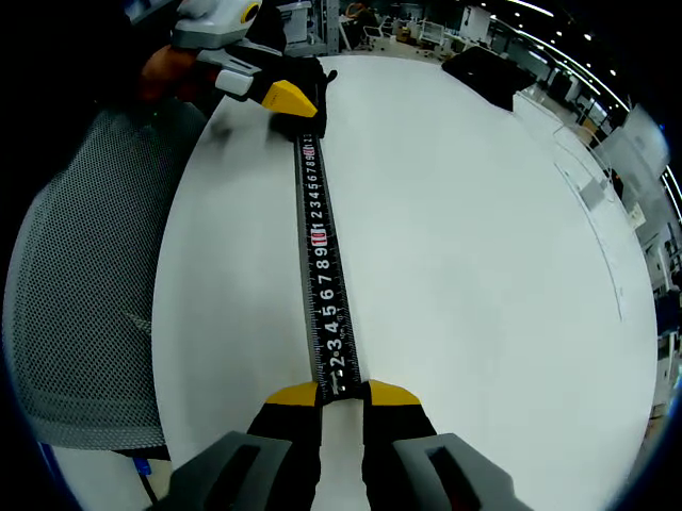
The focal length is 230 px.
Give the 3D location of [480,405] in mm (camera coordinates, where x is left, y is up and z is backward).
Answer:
(-94, -93, -114)

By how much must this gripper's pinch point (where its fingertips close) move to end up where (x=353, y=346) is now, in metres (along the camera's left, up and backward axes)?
(-0.001, 0.020, 0.007)

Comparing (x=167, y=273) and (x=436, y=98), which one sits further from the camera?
(x=436, y=98)

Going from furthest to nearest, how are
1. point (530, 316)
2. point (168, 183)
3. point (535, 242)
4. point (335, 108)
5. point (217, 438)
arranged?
point (335, 108) > point (168, 183) > point (535, 242) > point (530, 316) > point (217, 438)

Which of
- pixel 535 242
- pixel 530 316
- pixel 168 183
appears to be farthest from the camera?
pixel 168 183

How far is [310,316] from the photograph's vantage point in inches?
5.01

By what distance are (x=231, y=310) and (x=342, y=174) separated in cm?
14.4

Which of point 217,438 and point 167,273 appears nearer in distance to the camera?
point 217,438

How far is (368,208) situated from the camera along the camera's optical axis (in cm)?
17.2

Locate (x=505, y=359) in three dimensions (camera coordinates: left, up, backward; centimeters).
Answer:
(-11.9, -6.5, -12.5)

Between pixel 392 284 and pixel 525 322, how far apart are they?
0.388 feet

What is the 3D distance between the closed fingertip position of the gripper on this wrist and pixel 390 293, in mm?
57

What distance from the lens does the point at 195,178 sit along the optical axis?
0.195m

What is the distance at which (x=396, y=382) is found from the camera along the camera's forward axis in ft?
0.407

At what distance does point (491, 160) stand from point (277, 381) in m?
0.298

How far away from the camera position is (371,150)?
0.660ft

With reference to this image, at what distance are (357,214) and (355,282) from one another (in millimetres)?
55

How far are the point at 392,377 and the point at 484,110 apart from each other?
0.405 m

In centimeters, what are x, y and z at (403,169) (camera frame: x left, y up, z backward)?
(-5.6, 9.3, -19.0)

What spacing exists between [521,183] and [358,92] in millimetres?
256

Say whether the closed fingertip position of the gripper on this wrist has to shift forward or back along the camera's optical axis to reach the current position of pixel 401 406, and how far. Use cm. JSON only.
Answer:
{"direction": "back", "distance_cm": 4.6}

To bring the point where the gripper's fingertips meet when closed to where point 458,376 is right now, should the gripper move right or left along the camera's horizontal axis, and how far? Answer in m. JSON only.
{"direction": "right", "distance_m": 0.072}

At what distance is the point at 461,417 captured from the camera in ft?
0.368

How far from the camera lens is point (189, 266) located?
0.505 ft

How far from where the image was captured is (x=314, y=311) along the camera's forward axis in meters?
0.128

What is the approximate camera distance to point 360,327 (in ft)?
0.453
